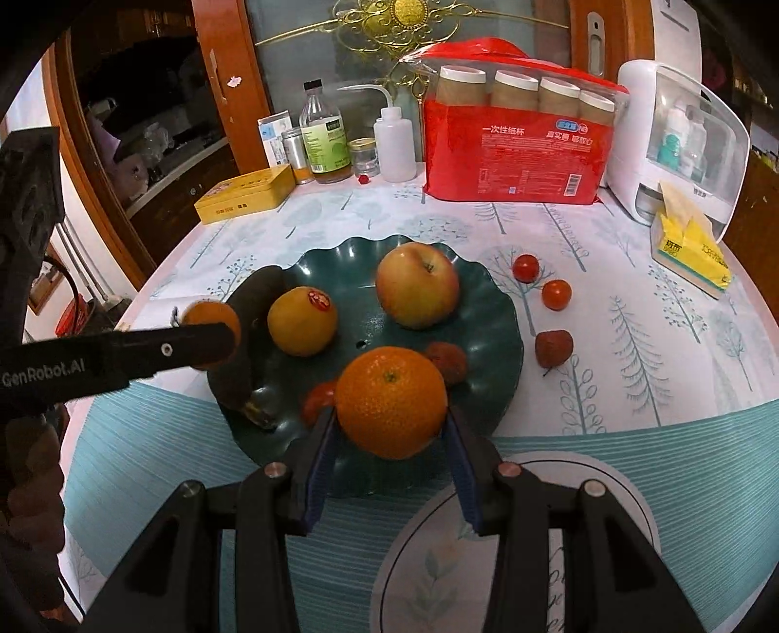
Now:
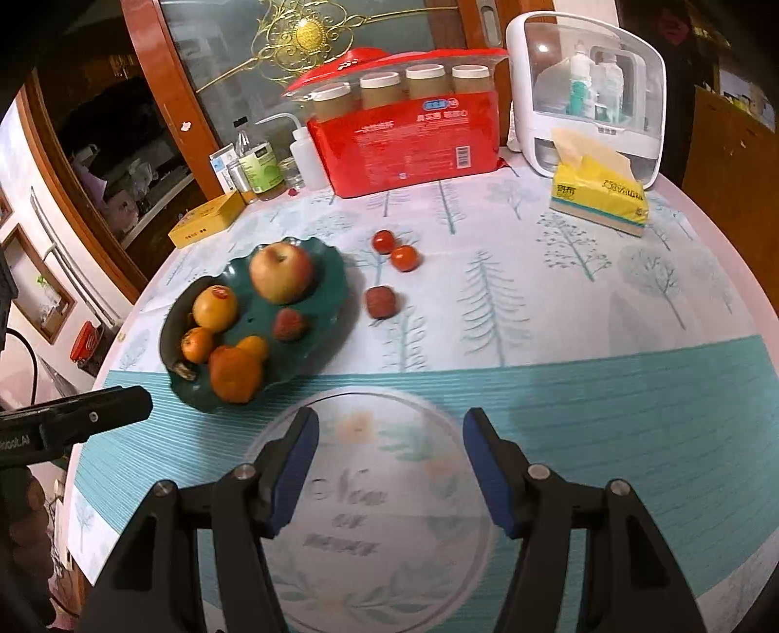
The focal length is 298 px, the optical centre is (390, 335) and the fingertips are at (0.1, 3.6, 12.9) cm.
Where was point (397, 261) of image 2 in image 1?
[552, 297]
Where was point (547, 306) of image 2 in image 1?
[676, 365]
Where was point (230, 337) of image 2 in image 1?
[328, 365]
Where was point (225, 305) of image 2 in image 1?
[326, 318]
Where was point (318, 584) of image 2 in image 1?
out of view
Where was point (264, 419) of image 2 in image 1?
[417, 498]
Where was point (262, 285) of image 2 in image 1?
[396, 299]
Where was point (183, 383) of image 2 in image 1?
[253, 432]
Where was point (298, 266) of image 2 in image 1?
[449, 282]
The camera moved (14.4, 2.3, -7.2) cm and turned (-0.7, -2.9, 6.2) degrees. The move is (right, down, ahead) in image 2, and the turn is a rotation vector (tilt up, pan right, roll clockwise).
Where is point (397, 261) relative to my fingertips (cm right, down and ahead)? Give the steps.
In image 1: (552, 297)
Lens distortion: too large to triangulate
Depth by eye ≈ 29.6 cm
Right of the camera = (x - centre x) × depth / focal length = (397 - 390) × 29.6 / 298 = 0.7 cm
Down from the camera = (y - centre y) × depth / focal length = (261 - 335) × 29.6 / 298 = -7.4 cm
Offset = (right, down, depth) - fingertips = (0.7, -7.4, 29.6) - (0.1, 3.6, 12.9) = (0.6, -11.0, 16.7) cm
Would the fingertips close on that exact spot? no
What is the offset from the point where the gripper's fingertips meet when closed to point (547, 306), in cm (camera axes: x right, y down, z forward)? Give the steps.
In image 1: (676, 365)
Lens distortion: too large to triangulate
Depth by eye ≈ 24.3 cm
Right of the camera ≈ 14.2 cm
Down from the camera ≈ -2.7 cm
Offset = (right, down, depth) - fingertips = (14.2, -2.7, 24.3) - (0.1, 3.6, 12.9) = (14.1, -6.3, 11.4) cm
Would the fingertips close on that exact spot? no
